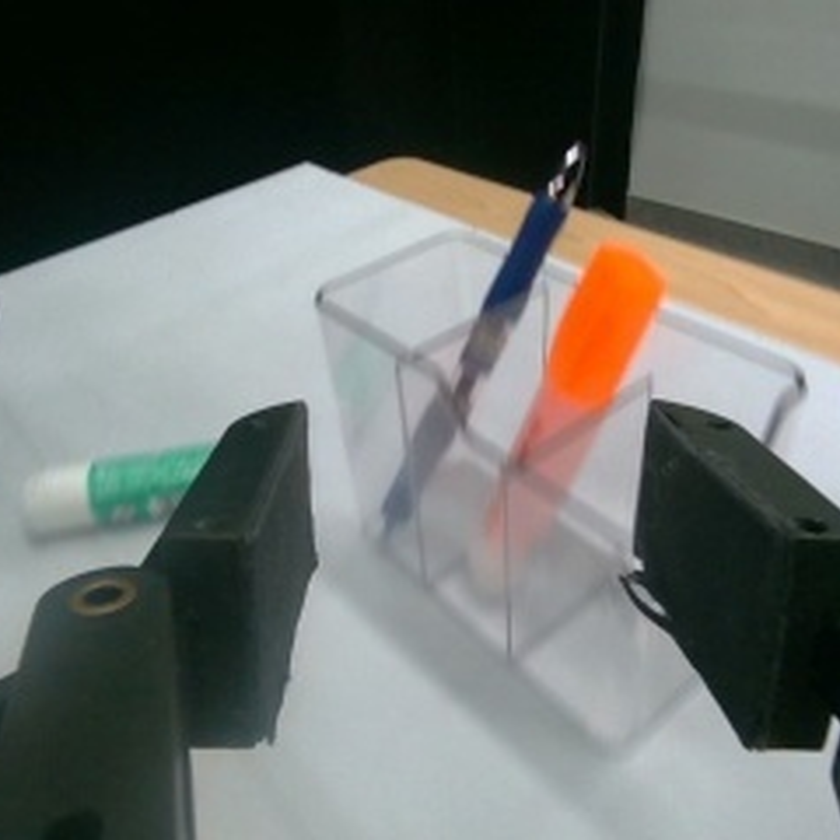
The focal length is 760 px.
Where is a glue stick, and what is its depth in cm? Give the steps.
Position in the image: (113, 491)
Edges: (114, 460), (124, 522)
Span in pixels = √((124 - 114)² + (522 - 460)²) = 63 px
Actual span ≈ 2.5 cm
Distance from the camera = focal length · actual span / span in pixels = 760 · 2.5 / 63 = 30.2 cm
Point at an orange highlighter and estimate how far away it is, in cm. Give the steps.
Position in the image: (624, 285)
Edges: (534, 405), (597, 436)
Span in pixels = √((597 - 534)² + (436 - 405)²) = 70 px
Actual span ≈ 2.0 cm
Distance from the camera = focal length · actual span / span in pixels = 760 · 2.0 / 70 = 21.7 cm
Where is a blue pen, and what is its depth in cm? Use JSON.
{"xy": [505, 302], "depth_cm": 23.4}
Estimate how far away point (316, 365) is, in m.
0.387
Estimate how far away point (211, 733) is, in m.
0.076
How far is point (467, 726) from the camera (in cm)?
22.5
